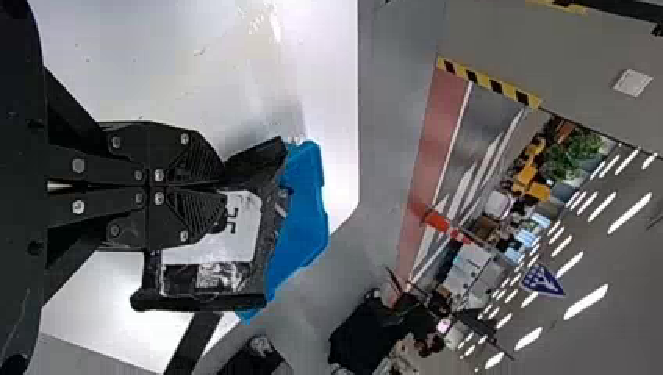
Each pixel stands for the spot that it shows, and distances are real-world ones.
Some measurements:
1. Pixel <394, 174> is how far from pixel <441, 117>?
roughly 77cm
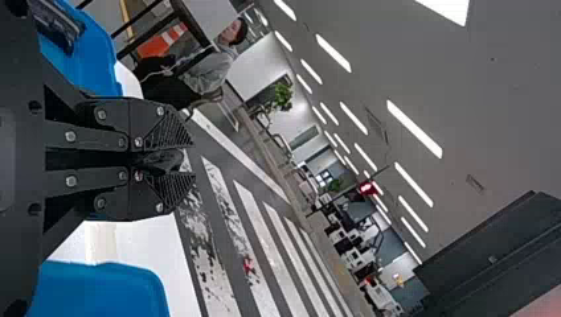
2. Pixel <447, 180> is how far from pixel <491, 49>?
roughly 264cm
